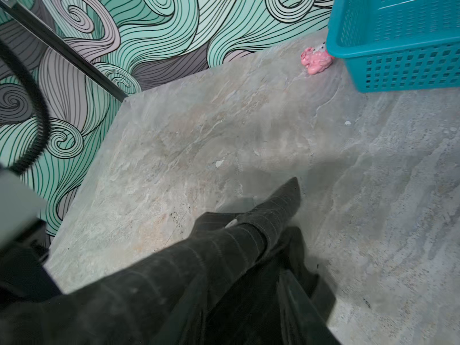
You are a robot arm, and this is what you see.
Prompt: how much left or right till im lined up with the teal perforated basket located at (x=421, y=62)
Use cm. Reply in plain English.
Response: Roughly 22.7 cm to the right for the teal perforated basket.

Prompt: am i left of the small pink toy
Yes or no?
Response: Yes

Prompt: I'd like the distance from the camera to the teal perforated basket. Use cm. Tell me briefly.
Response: 24.1 cm, roughly.

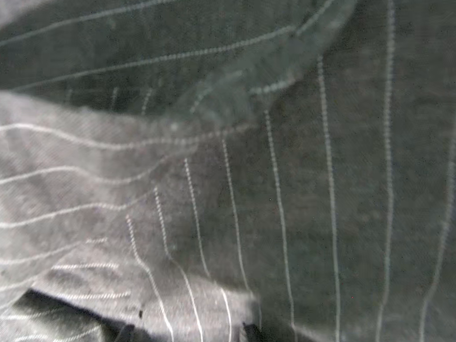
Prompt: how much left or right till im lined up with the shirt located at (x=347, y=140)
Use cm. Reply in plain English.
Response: Roughly 3.9 cm to the right for the shirt located at (x=347, y=140).

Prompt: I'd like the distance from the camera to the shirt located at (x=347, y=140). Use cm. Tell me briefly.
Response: 7.0 cm, roughly.

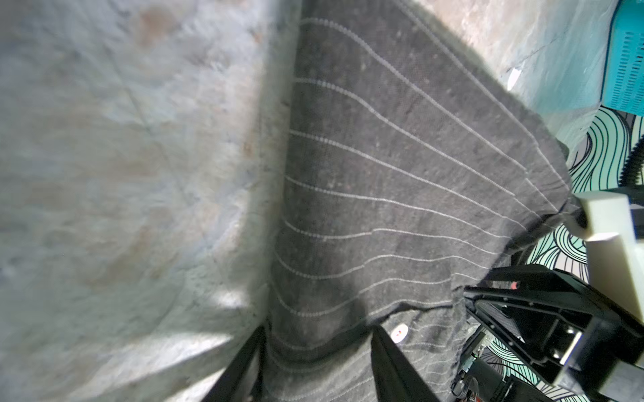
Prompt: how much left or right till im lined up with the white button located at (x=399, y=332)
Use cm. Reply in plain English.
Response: Roughly 4.6 cm to the right for the white button located at (x=399, y=332).

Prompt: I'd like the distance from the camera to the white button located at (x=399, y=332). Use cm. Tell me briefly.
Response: 12.3 cm, roughly.

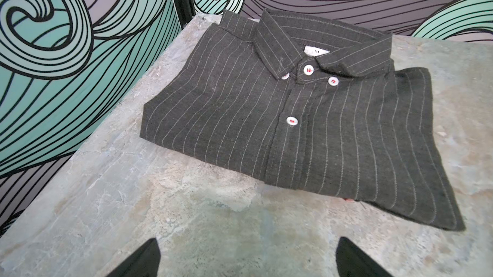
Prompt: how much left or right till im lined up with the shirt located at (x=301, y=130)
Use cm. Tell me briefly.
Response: Roughly 5.3 cm to the right for the shirt.

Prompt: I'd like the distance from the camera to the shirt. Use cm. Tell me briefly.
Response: 17.3 cm, roughly.

